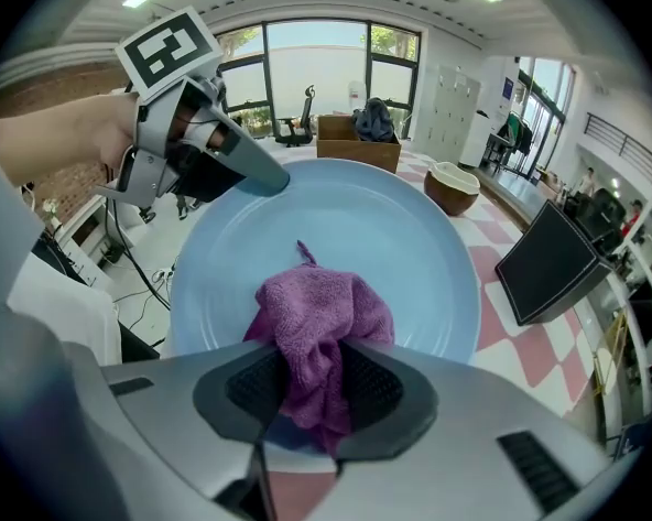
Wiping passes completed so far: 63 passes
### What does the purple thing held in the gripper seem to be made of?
It seems to be made of soft, fluffy towel fabric.

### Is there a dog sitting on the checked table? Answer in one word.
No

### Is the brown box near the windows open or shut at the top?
open

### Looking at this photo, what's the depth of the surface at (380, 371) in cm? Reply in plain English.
That's 6.6 centimeters.

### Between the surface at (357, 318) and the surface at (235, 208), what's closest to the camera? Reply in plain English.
The surface at (357, 318) is nearer.

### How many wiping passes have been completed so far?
63 passes

